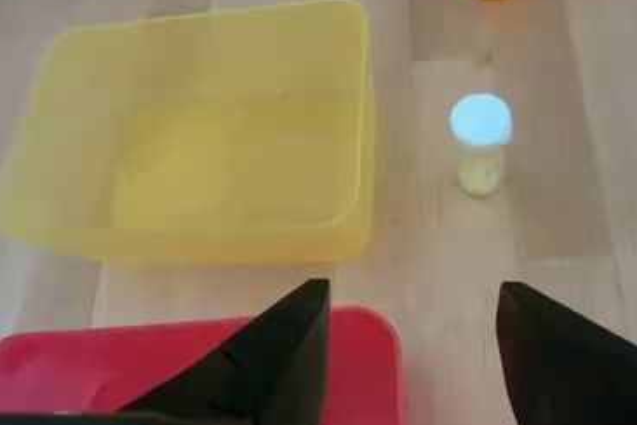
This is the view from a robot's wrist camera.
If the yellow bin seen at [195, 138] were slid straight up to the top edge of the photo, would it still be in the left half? yes
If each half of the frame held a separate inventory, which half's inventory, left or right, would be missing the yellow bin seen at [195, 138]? right
